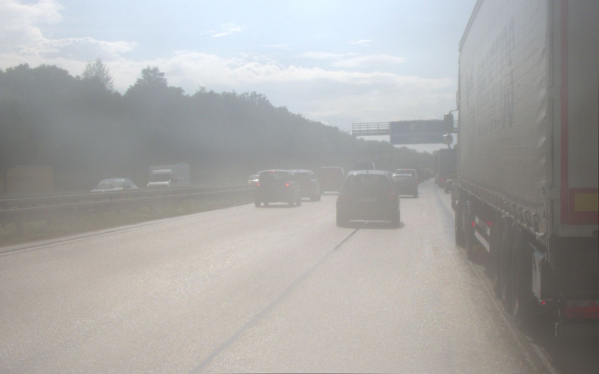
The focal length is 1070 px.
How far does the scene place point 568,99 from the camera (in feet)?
23.9

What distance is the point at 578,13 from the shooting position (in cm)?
703

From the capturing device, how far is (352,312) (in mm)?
11617

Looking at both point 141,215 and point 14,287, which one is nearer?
point 14,287

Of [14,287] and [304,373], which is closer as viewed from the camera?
[304,373]

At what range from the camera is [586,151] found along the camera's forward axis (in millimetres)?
7041

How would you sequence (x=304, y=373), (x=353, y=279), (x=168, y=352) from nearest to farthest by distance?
1. (x=304, y=373)
2. (x=168, y=352)
3. (x=353, y=279)

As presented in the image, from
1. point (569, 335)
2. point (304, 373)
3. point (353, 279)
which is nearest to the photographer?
point (569, 335)

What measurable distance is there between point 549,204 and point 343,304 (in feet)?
17.4

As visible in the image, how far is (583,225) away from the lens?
708 centimetres

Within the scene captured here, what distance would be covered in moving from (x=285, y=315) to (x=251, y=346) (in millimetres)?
2252

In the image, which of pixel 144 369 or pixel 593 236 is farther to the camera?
pixel 144 369

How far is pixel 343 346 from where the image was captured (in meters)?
9.32

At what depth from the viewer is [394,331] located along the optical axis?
10498mm

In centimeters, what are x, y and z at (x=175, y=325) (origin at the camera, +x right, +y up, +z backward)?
(-117, -135, -1020)

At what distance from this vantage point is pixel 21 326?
34.0 feet

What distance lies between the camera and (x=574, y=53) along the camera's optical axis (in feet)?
23.5

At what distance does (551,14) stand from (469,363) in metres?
2.90

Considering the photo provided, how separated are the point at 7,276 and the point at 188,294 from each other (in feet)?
11.1

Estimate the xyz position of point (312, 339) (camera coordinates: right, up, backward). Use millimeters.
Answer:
(134, -1392, -9600)

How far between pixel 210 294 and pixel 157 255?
5872 millimetres

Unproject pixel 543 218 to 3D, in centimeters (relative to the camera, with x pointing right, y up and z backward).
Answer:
(187, -26, -811)

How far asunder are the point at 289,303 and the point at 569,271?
18.6 feet
